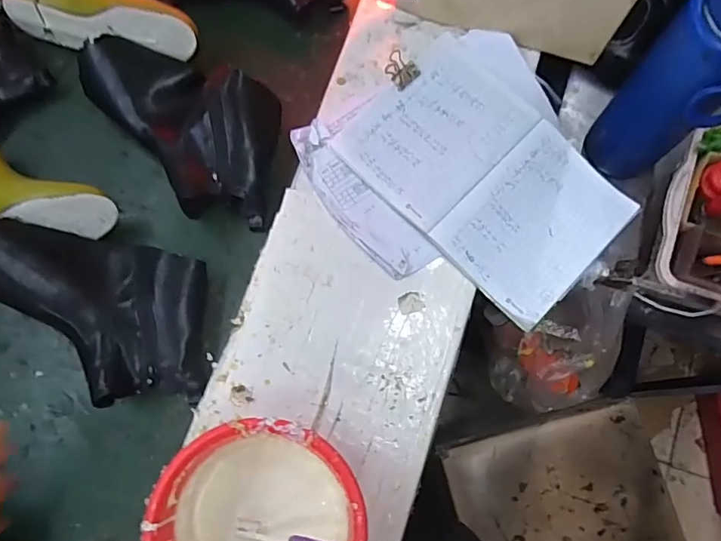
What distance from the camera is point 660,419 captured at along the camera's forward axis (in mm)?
1230

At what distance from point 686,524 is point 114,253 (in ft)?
4.585

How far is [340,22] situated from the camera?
0.677 metres

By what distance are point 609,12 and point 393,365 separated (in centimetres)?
44.0

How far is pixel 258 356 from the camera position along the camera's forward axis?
0.528 meters

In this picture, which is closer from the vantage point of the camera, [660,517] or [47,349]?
[47,349]

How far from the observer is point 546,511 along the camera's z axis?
64.1 cm

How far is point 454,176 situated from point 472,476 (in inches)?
15.75

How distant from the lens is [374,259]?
0.557 metres

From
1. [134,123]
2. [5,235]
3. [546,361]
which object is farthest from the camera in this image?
[546,361]

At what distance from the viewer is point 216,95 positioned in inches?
23.34

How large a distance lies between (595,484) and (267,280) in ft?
1.698

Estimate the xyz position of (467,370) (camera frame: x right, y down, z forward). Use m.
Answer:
(0.279, 0.263, 1.270)

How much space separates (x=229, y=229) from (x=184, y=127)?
124mm

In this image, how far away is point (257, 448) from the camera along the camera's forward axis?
0.510 meters

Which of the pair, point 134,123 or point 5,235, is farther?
point 134,123

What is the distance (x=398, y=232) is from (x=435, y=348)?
0.451ft

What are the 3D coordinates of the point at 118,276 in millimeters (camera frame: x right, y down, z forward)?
(-271, 8, 553)

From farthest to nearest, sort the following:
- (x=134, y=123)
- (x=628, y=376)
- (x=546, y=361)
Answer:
1. (x=628, y=376)
2. (x=546, y=361)
3. (x=134, y=123)

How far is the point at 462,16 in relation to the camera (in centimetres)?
62.3

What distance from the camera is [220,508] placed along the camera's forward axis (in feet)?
1.577

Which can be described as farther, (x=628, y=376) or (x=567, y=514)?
(x=628, y=376)

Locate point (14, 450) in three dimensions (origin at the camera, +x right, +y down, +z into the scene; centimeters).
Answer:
(-39.0, 20.4, 53.7)
